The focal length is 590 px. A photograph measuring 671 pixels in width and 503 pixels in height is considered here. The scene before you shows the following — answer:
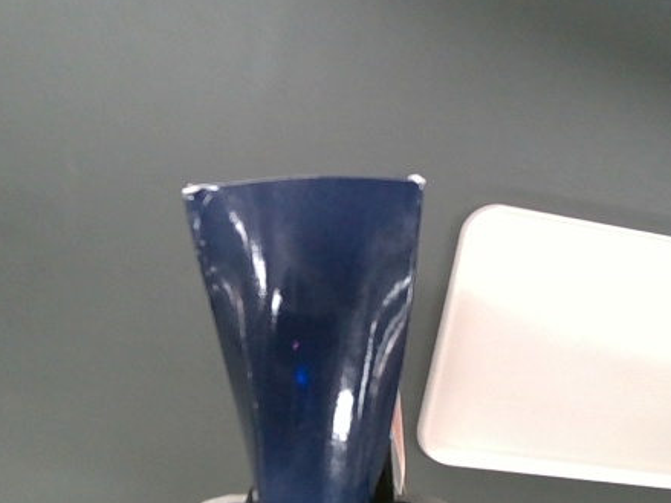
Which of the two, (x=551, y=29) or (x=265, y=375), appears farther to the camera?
(x=551, y=29)

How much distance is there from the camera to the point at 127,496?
0.558 m

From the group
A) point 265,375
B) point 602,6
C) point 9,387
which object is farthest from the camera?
point 9,387

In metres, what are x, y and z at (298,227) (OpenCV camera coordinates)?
(-0.007, -0.004, 0.111)

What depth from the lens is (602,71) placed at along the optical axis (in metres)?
0.504

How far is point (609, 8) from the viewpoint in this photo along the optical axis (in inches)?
19.52

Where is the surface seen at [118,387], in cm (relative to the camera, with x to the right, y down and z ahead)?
(-19.5, 12.3, 54.1)

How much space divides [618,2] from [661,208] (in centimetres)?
18.5

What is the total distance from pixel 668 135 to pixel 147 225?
467 millimetres

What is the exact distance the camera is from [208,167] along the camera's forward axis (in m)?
0.512

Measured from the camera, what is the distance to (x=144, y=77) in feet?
1.639

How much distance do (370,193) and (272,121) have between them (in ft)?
1.348

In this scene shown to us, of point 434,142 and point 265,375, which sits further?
point 434,142

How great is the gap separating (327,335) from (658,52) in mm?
519

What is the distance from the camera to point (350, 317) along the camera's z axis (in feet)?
0.362

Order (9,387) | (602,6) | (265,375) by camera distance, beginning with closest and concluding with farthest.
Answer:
(265,375)
(602,6)
(9,387)

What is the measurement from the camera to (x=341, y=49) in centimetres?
49.9

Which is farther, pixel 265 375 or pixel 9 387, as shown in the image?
pixel 9 387

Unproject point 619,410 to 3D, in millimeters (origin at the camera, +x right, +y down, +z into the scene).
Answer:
(276, 154, 554)

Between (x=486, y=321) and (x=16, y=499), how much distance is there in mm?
467

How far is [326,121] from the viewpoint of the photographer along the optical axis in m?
0.509

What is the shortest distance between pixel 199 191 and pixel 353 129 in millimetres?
409

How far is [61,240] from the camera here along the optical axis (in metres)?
0.520
